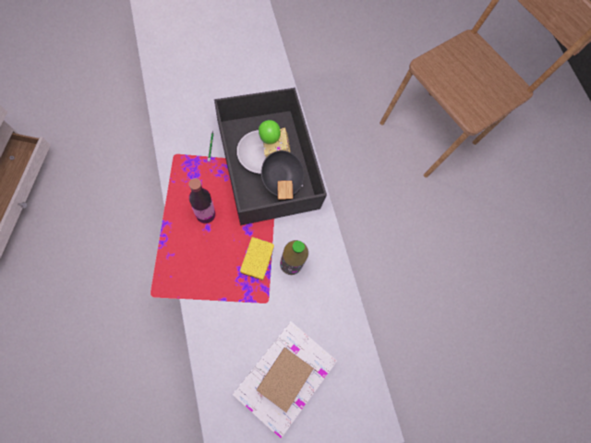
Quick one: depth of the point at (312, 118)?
I'd say 82.4 inches.

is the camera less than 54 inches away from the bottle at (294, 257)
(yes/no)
Yes

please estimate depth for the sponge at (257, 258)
About 44.1 inches from the camera.

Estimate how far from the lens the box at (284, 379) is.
Approximately 39.1 inches.

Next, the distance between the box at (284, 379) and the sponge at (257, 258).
That's roughly 13.3 inches.

